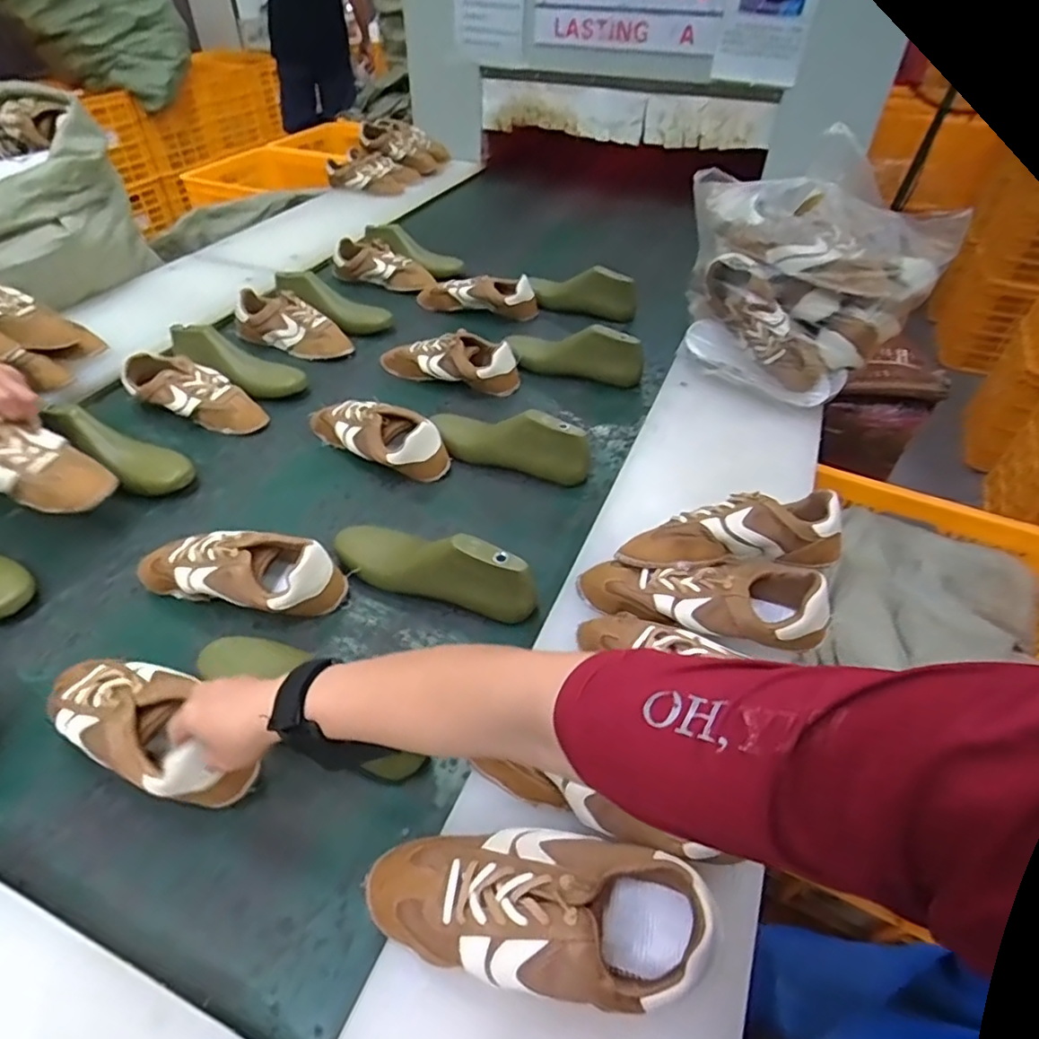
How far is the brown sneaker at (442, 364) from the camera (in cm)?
105.2
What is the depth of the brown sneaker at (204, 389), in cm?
95.8
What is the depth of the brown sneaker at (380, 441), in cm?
89.1
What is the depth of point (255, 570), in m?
0.664
